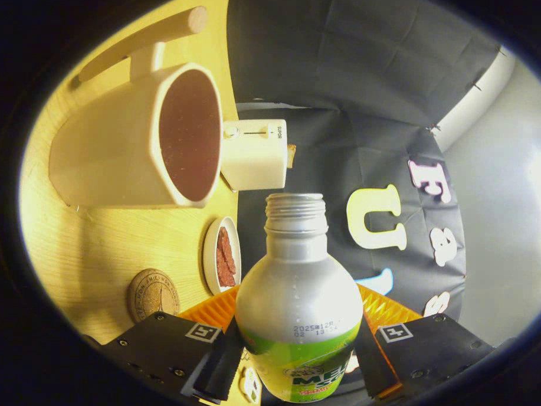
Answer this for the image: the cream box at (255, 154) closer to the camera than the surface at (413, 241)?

Yep

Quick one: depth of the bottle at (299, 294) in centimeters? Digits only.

7.1

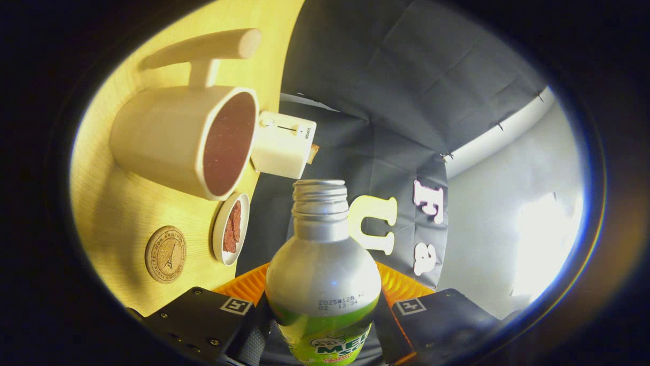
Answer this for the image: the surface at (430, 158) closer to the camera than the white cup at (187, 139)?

Nope

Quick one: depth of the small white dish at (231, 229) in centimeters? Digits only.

36.8

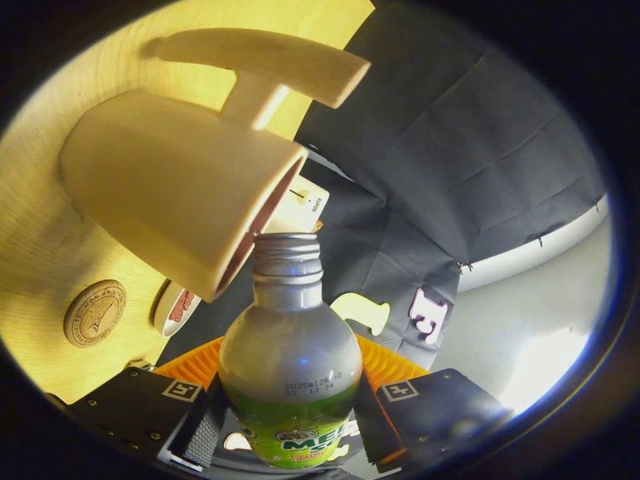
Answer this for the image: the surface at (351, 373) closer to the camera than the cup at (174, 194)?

Nope

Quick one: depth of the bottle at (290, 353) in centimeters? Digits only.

6.9

